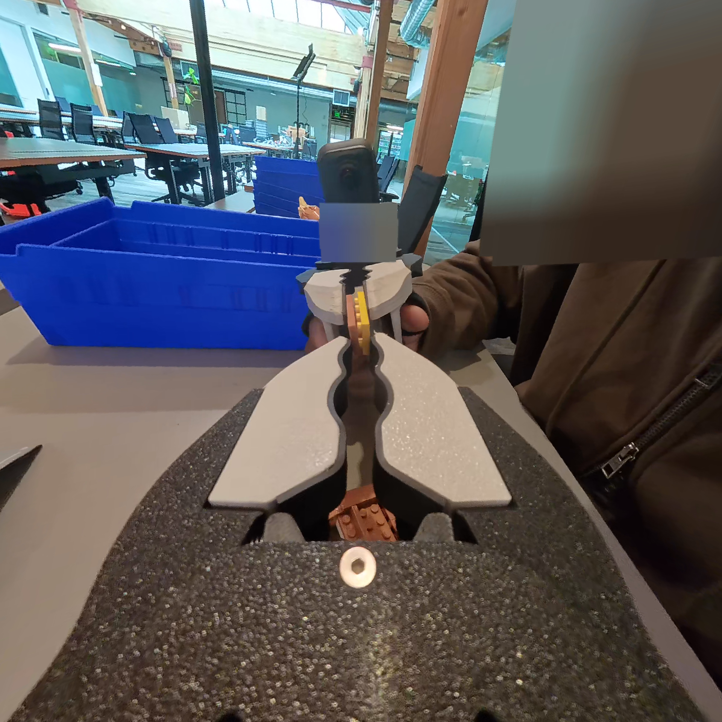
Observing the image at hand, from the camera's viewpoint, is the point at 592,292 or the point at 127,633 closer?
the point at 127,633

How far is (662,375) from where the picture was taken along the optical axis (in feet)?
0.688

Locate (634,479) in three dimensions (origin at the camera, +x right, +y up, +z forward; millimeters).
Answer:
(195, -85, 216)

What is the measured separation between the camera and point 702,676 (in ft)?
0.517

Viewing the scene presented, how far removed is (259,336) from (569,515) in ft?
1.031

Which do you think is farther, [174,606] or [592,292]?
[592,292]

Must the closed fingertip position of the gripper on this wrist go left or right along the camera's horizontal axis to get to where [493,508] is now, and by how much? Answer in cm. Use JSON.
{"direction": "right", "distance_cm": 2.8}

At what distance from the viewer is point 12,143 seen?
6.267 ft

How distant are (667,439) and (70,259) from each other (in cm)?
45.9

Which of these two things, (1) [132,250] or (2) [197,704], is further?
(1) [132,250]

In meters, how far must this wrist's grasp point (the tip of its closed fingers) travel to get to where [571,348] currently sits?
0.231

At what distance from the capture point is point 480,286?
384 mm

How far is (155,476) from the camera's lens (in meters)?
0.206

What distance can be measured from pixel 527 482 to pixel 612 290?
0.861ft

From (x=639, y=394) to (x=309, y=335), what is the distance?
250 mm

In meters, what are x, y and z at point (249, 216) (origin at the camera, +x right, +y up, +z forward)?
(-0.159, 0.206, 0.431)

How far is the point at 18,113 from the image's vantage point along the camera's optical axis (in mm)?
3932

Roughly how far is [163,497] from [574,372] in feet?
1.015

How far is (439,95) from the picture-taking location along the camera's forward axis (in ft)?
4.606

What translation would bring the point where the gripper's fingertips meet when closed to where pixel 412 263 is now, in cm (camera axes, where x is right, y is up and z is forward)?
(3.4, 5.3, 5.0)

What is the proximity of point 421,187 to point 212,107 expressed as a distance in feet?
3.036

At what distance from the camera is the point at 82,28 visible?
4.921 meters

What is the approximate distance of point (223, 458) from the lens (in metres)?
0.073

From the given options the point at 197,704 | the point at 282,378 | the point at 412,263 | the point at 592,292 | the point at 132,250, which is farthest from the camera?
the point at 132,250

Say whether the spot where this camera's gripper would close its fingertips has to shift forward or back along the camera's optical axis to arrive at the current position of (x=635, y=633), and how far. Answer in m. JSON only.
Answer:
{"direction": "back", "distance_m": 0.098}

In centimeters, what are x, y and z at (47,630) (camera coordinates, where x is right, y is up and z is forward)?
(-14.4, -12.4, 13.9)

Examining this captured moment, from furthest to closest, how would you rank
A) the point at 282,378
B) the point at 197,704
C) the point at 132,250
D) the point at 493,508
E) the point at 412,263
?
the point at 132,250, the point at 412,263, the point at 282,378, the point at 493,508, the point at 197,704
